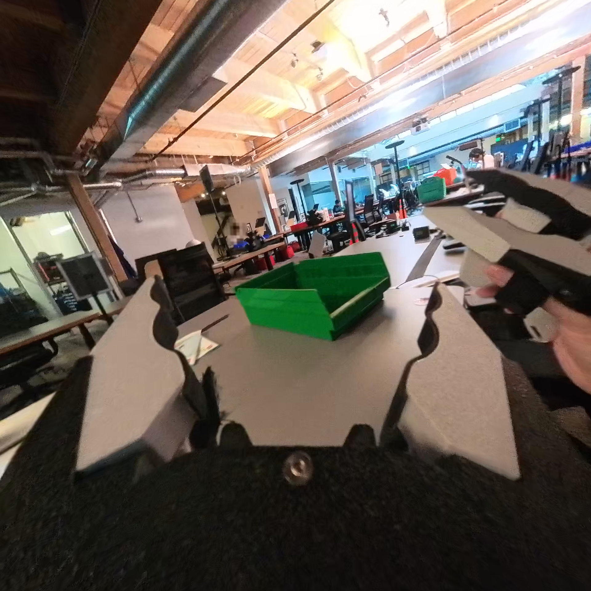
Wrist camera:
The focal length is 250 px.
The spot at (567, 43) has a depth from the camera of 3.8 m.
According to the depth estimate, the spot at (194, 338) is 0.6 m from the camera.
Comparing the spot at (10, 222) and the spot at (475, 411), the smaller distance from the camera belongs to the spot at (475, 411).
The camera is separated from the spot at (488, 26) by 3.8 m.
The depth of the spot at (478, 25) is 3.9 m.
